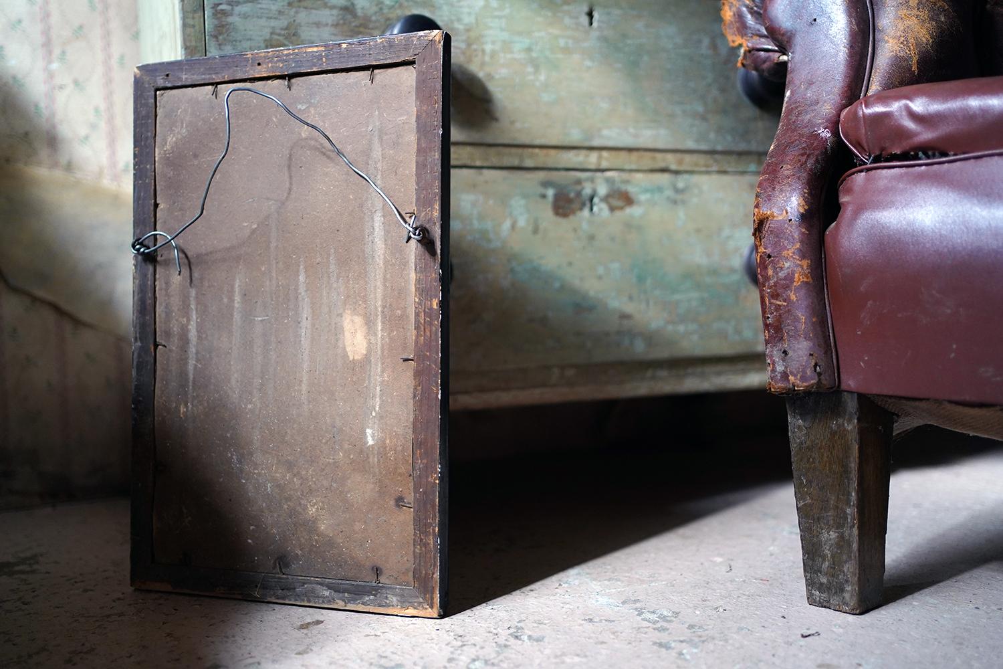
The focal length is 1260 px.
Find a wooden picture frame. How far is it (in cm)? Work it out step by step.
Location: (423, 324)
Opposite edges: (303, 601), (319, 47)
Apparent size = √((319 − 303)² + (601 − 47)²) = 554 px
True size ≈ 44.5 cm
Depth = focal length × true size / apparent size = 1260 × 44.5 / 554 = 101.2 cm
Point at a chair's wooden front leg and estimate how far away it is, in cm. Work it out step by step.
Location: (842, 496)
Opposite edges: (836, 392), (848, 611)
Apparent size = √((848 − 836)² + (611 − 392)²) = 219 px
True size ≈ 16.7 cm
Depth = focal length × true size / apparent size = 1260 × 16.7 / 219 = 96.1 cm
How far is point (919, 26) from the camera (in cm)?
97.6
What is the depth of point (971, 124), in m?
0.849
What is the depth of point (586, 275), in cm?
123.2
